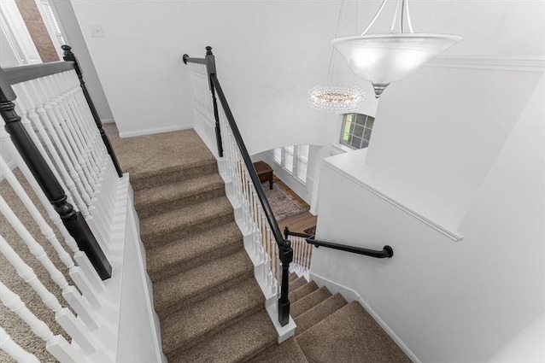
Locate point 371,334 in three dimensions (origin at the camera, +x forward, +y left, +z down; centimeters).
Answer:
(238, -98, 152)

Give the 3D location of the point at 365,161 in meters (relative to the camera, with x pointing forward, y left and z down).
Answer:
(2.59, -1.00, -0.22)

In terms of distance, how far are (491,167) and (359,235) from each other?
1318 millimetres

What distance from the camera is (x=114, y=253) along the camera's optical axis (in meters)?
1.33

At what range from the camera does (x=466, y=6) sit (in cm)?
225

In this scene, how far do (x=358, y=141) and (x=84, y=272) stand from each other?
5083 mm

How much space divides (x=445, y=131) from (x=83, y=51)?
4.47 meters

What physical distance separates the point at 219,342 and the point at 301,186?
560 cm

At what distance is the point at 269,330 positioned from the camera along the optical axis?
1931 millimetres

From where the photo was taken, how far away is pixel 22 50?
2609 millimetres

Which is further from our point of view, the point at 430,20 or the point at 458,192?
the point at 430,20

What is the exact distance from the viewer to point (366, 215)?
2.39 metres

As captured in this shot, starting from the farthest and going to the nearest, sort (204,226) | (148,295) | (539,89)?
(204,226)
(148,295)
(539,89)

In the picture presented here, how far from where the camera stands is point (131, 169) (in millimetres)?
2328

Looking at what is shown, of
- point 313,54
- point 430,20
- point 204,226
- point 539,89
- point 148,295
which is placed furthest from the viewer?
point 313,54

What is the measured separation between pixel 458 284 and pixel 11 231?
2.93m

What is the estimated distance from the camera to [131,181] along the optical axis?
2215 millimetres

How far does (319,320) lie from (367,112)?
3.46 metres

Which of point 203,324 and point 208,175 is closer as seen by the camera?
point 203,324

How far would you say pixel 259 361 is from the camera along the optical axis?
6.04 feet

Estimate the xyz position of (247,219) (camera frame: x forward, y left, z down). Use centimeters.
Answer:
(223, 24, 35)

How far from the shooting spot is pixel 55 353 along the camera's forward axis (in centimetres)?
68

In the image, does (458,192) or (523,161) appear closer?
(523,161)
